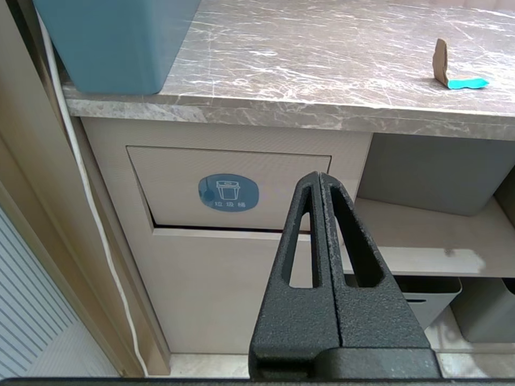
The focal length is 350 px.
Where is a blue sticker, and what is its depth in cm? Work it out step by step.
Position in the image: (227, 192)
Opposite edges: (199, 193), (258, 193)
Size in pixels = 258 - 199 = 59 px
True size ~ 10.2 cm
Depth = focal length * true size / size in pixels = 350 * 10.2 / 59 = 60.5 cm
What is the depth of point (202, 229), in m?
0.684
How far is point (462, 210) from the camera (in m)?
0.885
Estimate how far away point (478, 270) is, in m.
0.785
